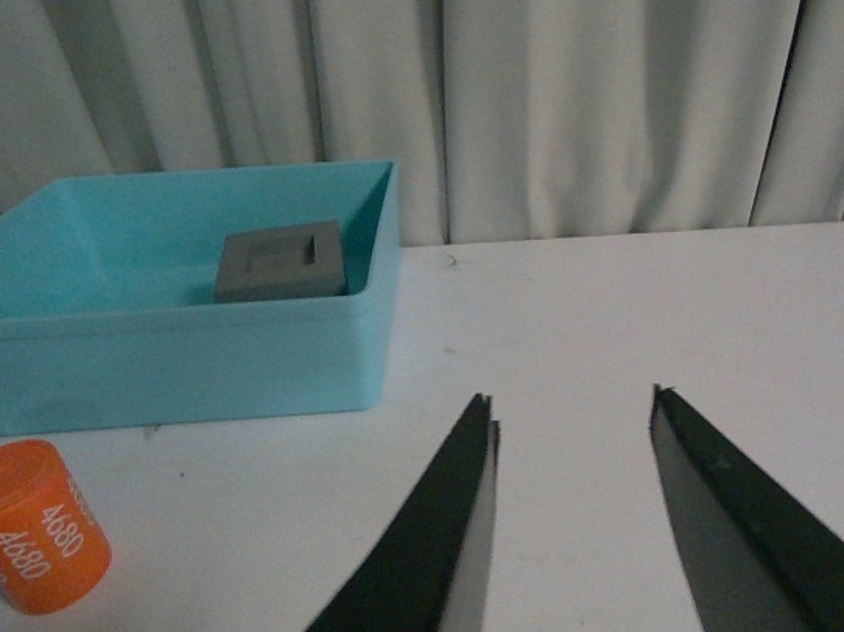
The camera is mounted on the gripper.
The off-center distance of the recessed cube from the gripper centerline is 17 cm left.
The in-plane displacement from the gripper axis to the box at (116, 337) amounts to 25 cm left and 16 cm down.
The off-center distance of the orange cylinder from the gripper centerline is 23 cm left.
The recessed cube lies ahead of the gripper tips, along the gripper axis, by 33 cm.
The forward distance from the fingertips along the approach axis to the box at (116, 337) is 23 cm.
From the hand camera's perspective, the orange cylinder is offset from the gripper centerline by 21 cm down.
